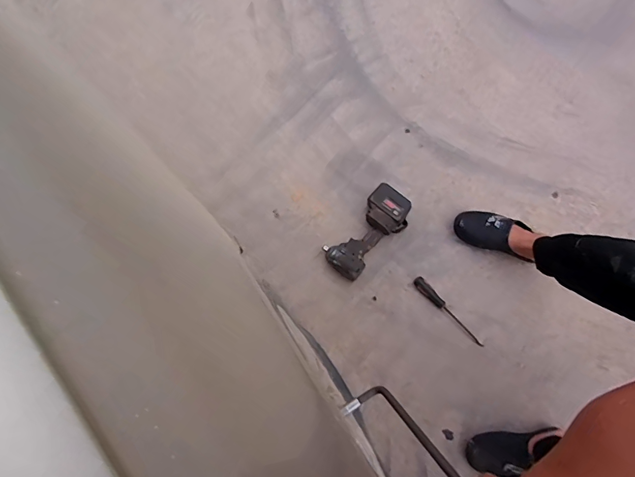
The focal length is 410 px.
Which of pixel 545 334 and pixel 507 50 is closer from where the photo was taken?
pixel 545 334

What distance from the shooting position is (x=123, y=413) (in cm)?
21.9

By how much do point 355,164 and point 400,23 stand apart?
1.694 ft

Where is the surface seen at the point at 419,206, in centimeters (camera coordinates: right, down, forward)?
(29.6, -9.2, 117.2)

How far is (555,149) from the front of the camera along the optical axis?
46.71 inches

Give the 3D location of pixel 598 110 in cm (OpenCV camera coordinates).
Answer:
(83.8, -38.1, 119.1)

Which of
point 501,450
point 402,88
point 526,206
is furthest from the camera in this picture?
point 402,88

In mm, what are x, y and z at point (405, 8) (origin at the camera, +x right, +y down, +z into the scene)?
(289, -749, 1329)

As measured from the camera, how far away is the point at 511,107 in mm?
1227

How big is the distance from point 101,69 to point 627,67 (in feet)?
5.205

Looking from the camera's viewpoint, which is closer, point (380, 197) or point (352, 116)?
point (380, 197)

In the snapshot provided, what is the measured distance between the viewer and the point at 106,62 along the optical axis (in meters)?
1.270

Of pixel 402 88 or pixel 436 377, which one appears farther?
pixel 402 88

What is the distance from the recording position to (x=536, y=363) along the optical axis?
107.0cm

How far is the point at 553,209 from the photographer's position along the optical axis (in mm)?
1154

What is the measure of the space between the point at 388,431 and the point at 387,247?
1.608 feet

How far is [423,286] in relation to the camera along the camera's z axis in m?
1.117

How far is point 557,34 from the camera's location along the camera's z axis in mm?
1271

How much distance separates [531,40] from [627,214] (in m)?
0.611

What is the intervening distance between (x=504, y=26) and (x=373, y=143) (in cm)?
57.9

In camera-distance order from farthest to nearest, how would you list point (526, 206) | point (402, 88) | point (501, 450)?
point (402, 88) > point (526, 206) > point (501, 450)

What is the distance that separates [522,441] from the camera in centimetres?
102.7

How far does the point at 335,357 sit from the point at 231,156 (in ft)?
2.149
